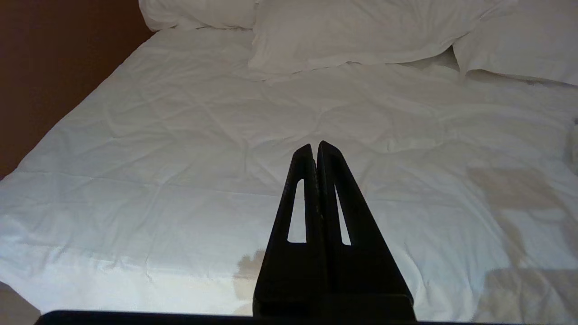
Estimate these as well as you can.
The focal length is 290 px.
How far does the camera sit from the point at (58, 211) in cm?
54.5 centimeters
Say the depth of the point at (460, 170). Report lengths in cm.
57.9 centimeters
Find the depth of the point at (410, 143). Report lengths in cm.
64.2 centimeters
From where this photo was taken, how far away is the point at (481, 18) in cm?
81.8 centimeters
